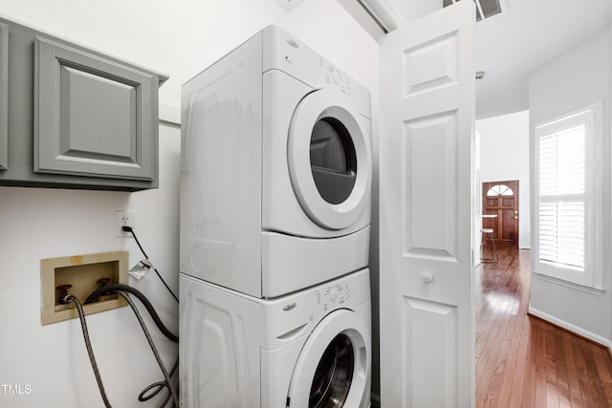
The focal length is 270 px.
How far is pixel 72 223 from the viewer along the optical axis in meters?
1.05

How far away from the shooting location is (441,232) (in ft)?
3.81

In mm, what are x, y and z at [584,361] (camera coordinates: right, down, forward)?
(2195, 1242, 2133)

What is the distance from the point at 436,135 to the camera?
1169 mm

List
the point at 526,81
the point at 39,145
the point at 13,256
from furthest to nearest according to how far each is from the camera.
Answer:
the point at 526,81 > the point at 13,256 > the point at 39,145

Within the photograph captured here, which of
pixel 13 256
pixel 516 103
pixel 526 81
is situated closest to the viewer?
pixel 13 256

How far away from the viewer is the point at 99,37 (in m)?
1.11

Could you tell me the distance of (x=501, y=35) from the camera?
2377 mm

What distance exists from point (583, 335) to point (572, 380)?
37.0 inches

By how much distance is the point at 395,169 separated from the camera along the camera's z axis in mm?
1288

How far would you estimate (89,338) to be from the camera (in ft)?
3.43

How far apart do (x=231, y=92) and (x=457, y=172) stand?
0.94 meters

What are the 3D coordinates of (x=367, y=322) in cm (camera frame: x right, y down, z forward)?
(29, 56, 127)

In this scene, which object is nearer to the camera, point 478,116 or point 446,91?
point 446,91

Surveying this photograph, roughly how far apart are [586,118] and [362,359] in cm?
302

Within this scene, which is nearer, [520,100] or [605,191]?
[605,191]

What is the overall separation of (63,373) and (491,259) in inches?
279

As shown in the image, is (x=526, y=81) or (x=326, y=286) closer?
(x=326, y=286)

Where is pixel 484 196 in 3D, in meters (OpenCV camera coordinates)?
(5.40, -0.23, 8.20)

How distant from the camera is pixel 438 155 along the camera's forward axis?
1.17 meters

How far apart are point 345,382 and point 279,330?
0.64m

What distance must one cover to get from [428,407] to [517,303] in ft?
9.96

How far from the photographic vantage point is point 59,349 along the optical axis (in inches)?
40.1
